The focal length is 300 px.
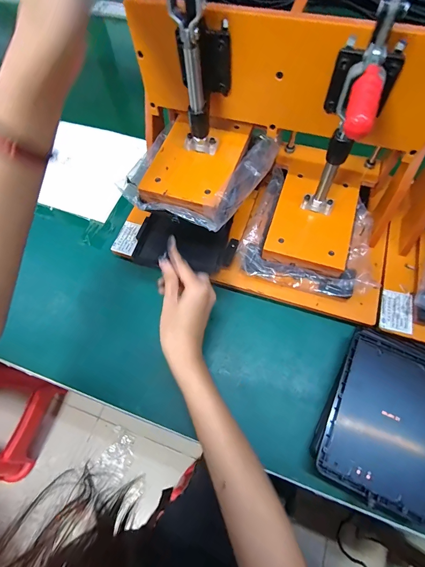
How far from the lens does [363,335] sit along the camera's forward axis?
14.63 inches

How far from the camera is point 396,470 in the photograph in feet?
1.024

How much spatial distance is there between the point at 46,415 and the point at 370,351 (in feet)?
3.657

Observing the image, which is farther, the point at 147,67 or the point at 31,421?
the point at 31,421

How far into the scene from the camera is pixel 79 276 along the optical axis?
0.471m

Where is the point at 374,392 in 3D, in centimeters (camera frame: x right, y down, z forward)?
(18.5, 12.4, 34.5)

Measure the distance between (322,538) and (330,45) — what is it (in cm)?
117.9

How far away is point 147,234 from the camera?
16.50 inches

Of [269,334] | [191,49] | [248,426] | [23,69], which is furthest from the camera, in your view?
[269,334]

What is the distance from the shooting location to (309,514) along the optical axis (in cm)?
96.0

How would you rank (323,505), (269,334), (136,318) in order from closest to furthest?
1. (269,334)
2. (136,318)
3. (323,505)

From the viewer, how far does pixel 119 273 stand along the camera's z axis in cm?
47.1

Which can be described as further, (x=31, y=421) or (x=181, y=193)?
(x=31, y=421)

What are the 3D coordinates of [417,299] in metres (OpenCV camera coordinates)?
(0.253, 0.020, 0.371)

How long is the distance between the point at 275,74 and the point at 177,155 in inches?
5.56

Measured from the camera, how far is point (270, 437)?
0.347 meters

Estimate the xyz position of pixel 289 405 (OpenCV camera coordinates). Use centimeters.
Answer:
(9.2, 14.6, 36.4)

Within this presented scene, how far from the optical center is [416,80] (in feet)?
0.903

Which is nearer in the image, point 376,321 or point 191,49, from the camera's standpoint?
point 191,49

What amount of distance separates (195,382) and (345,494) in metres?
0.205

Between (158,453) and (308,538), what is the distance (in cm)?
52.3

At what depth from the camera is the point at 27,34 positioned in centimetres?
19.7

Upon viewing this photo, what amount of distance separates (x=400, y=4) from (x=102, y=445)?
1.213m
